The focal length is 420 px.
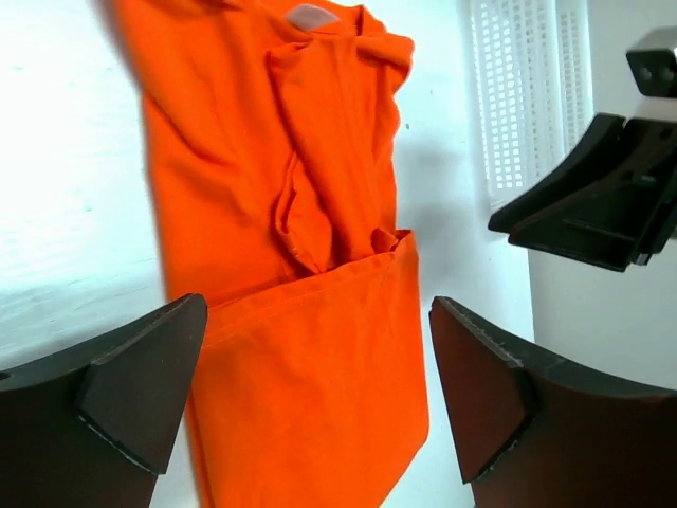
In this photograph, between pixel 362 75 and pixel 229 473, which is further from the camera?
pixel 362 75

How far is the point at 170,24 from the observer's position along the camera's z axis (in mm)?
213

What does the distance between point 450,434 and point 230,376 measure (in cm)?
33.7

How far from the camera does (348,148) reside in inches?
12.13

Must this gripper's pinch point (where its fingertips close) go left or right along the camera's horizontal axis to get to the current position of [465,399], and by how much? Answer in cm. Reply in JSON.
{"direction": "right", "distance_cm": 4.2}

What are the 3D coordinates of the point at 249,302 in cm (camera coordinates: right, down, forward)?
(-4.8, 2.6, 24.7)

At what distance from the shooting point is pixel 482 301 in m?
0.561

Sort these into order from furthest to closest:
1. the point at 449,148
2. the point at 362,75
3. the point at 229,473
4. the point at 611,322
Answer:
the point at 611,322
the point at 449,148
the point at 362,75
the point at 229,473

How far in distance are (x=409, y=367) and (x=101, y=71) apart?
32.8 centimetres

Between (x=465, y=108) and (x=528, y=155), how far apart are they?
99mm

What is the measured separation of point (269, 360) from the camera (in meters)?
0.259

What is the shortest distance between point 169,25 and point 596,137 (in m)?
0.313

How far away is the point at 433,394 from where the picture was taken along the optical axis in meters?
0.442

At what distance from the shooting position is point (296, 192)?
27.2 centimetres

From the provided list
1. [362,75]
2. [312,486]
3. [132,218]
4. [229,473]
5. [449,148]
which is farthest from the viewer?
[449,148]

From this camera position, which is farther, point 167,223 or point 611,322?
point 611,322

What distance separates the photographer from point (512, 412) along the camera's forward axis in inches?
3.26

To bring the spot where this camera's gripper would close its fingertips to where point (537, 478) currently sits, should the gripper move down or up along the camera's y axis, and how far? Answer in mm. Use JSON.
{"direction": "down", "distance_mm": 23}

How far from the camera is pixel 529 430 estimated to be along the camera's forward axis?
76 mm

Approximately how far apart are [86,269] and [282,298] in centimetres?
11.3

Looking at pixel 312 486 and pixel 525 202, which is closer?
pixel 312 486

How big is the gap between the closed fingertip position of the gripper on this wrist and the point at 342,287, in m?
0.152

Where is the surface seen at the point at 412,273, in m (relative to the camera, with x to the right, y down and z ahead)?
(0.076, 0.015, 0.390)

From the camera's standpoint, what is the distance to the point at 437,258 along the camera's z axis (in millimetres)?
456

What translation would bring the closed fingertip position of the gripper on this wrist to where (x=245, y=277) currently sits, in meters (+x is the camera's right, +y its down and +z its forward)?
(-0.045, -0.005, 0.097)

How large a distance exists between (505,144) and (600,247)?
283 millimetres

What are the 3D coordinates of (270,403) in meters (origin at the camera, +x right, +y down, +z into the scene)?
(-0.038, 0.091, 0.258)
